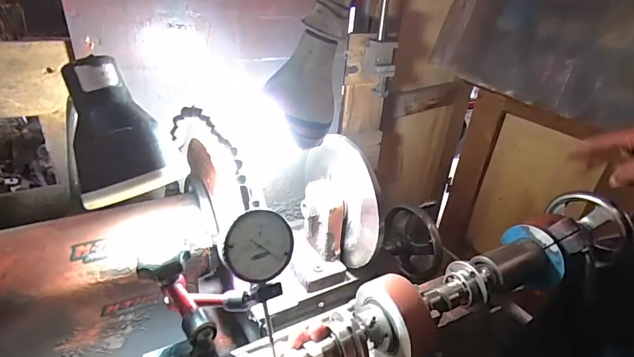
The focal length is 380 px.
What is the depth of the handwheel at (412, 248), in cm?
64.3
